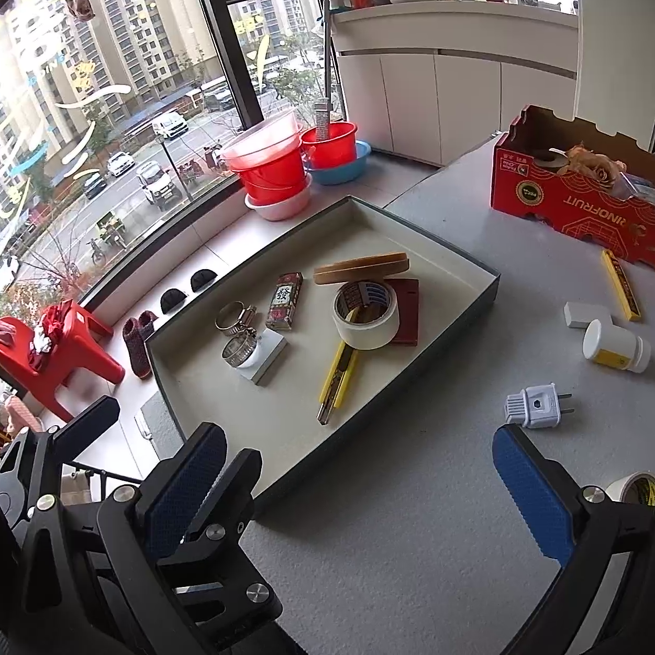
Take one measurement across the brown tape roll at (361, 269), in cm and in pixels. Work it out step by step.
Physical size ≈ 7.8 cm
Edge pixels: (313, 278), (408, 262)
Size in the image = sqrt((408 - 313)^2 + (278 - 262)^2) = 96 px
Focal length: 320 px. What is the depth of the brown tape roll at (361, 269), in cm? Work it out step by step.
Depth = focal length * physical size / size in the image = 320 * 7.8 / 96 = 26.0 cm
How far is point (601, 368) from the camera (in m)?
0.225
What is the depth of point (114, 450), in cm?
85.0
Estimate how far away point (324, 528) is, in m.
0.199
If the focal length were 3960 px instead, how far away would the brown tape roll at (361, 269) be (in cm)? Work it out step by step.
Depth = focal length * physical size / size in the image = 3960 * 7.8 / 96 = 321.8 cm
